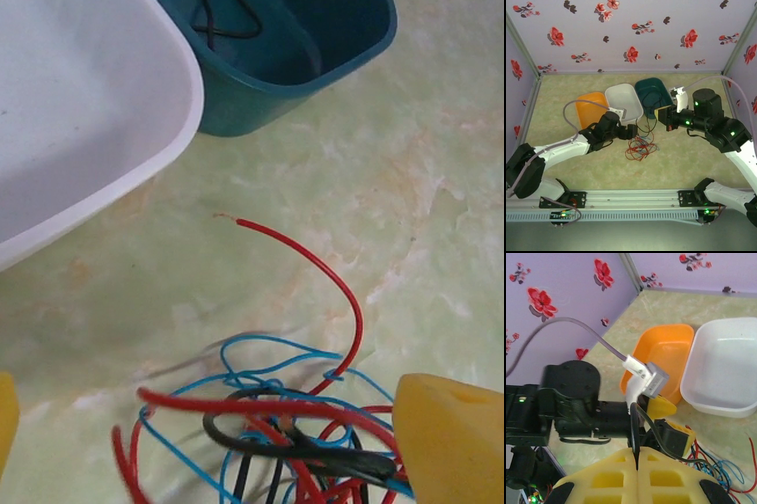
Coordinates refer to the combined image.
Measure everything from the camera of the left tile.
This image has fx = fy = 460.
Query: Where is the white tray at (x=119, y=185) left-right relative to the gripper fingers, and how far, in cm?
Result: left: 3.2 cm
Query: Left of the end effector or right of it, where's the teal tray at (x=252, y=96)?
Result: right
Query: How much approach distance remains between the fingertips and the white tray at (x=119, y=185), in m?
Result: 0.080 m
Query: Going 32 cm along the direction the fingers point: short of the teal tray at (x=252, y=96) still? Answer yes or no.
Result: no
